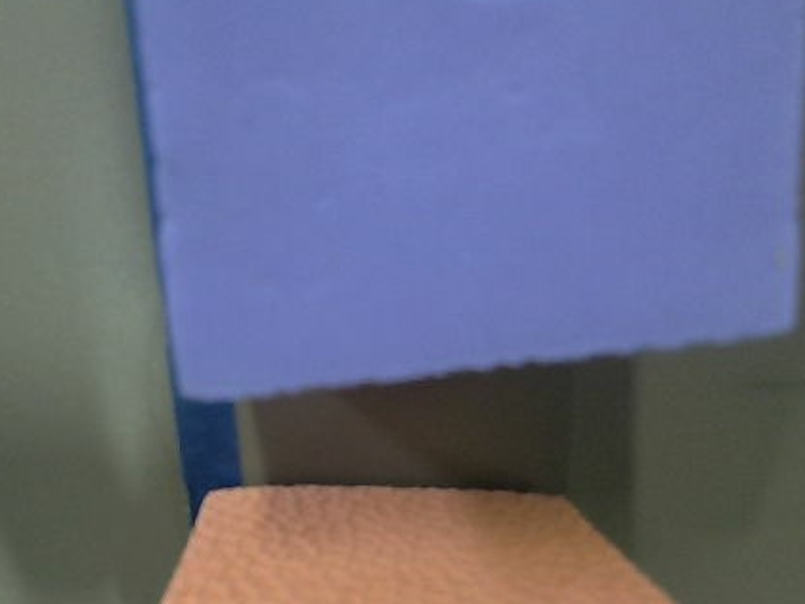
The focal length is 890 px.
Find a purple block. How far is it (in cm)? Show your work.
Pixel: (421, 176)
Edges: (153, 188), (798, 188)
Apparent span = 798 - 153 = 645 px
Physical span ~ 5.9 cm
Depth = focal length * physical span / apparent span = 890 * 5.9 / 645 = 8.1 cm
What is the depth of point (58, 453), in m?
0.15
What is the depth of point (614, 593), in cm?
11.0
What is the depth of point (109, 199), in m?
0.14
